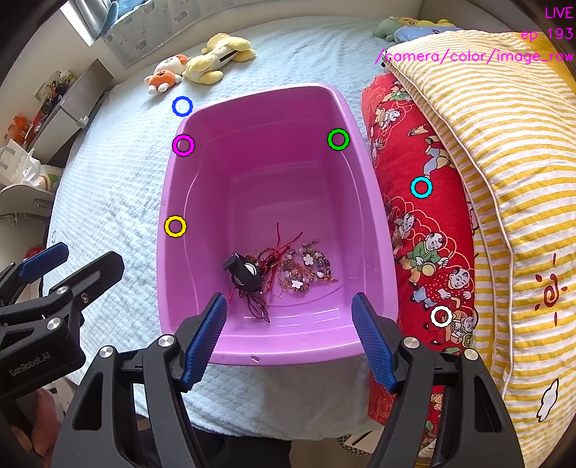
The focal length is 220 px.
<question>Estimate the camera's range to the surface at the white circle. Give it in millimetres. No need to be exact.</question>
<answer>172</answer>
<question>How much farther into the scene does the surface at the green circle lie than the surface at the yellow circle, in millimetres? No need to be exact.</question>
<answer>40</answer>
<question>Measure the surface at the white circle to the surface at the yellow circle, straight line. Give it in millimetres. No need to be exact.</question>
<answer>321</answer>
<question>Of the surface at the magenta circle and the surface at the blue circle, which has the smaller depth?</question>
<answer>surface at the magenta circle</answer>
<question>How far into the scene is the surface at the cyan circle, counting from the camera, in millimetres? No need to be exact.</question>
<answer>213</answer>
